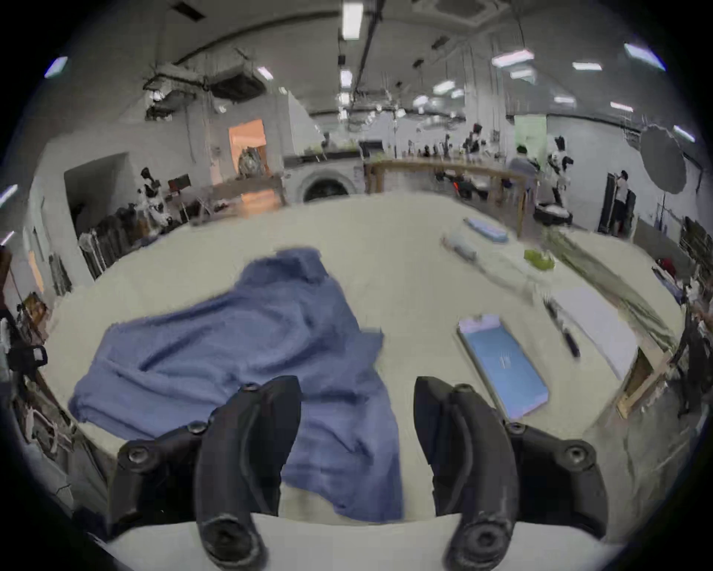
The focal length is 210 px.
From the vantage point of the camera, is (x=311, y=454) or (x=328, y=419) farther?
(x=328, y=419)

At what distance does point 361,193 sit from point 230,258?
1.236m

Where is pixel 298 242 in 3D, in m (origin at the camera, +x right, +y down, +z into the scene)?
(-0.172, -0.128, 0.601)

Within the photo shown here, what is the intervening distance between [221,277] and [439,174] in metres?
6.927

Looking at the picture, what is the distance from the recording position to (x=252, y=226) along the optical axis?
0.820 m

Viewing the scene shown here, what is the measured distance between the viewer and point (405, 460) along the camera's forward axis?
15.6 cm

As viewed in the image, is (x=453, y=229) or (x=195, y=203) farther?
(x=195, y=203)

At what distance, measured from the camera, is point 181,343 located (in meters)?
0.286

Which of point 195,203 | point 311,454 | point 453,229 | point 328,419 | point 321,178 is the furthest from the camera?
point 195,203

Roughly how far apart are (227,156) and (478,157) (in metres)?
6.717

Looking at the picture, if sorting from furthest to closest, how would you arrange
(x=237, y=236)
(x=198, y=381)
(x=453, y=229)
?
(x=237, y=236) > (x=453, y=229) > (x=198, y=381)

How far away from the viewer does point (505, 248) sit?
0.490 m

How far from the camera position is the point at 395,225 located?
2.149ft

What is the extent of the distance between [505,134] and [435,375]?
749.8 cm

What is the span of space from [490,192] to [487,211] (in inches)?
37.01

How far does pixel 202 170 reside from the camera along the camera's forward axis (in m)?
4.387

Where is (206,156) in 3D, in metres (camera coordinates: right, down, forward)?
(-4.211, -3.633, 4.215)

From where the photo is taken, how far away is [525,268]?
0.393 m

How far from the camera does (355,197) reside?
3.490 ft

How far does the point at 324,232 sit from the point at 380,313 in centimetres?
41.0

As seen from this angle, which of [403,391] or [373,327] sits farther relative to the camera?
[373,327]

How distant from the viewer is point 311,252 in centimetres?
43.7

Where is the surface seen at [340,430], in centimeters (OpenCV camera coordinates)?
(-1.6, 14.8, 18.3)
